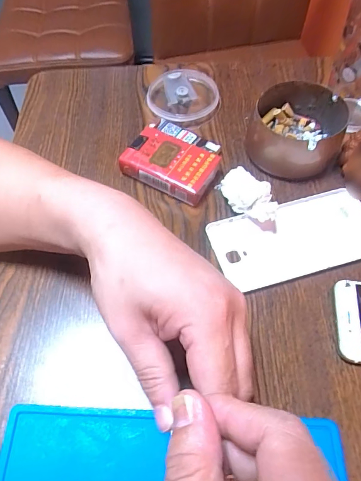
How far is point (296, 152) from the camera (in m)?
0.332
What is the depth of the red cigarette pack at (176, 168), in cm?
35.8
